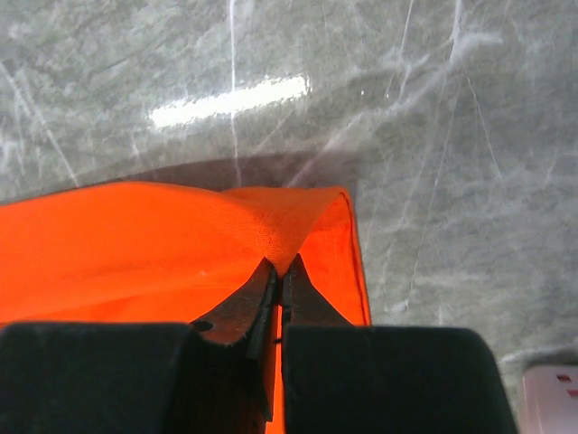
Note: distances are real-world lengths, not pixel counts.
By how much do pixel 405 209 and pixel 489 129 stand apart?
0.200 feet

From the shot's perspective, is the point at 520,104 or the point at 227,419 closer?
the point at 227,419

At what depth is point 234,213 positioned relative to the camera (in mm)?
188

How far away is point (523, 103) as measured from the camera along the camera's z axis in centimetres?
17.5

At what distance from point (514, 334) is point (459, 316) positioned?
0.035 meters

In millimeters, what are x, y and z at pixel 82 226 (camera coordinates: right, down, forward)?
(-159, 8, 261)

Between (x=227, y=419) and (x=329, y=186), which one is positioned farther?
(x=329, y=186)

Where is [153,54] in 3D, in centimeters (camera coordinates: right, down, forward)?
(-8.7, -9.8, 21.4)

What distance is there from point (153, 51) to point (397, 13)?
0.142 metres

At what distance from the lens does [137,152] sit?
0.243 meters

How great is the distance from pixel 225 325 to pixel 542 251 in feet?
0.653

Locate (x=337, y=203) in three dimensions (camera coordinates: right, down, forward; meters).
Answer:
(0.024, -0.007, 0.211)

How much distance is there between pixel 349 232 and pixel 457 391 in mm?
191

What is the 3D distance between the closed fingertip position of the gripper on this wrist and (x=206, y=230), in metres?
0.086

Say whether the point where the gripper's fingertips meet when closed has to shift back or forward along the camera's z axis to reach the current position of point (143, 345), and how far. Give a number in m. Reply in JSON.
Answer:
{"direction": "back", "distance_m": 0.117}

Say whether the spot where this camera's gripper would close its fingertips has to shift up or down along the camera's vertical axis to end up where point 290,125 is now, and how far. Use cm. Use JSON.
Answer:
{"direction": "up", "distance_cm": 7.1}

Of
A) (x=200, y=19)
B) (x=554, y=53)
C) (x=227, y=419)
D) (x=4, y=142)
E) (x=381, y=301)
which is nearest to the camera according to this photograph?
(x=227, y=419)

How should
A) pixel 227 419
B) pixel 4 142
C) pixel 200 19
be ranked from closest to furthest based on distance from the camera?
1. pixel 227 419
2. pixel 200 19
3. pixel 4 142

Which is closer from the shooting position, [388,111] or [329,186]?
[388,111]

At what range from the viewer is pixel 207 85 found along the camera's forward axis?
0.213 meters

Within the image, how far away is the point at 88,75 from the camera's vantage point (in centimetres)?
23.0

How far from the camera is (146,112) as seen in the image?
9.04 inches

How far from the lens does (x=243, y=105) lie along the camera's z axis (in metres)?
0.211

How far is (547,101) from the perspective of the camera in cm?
17.2

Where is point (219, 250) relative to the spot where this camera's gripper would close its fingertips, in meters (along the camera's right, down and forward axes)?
(-0.042, 0.003, 0.070)

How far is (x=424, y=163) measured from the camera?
198mm

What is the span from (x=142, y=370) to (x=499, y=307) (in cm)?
23.8
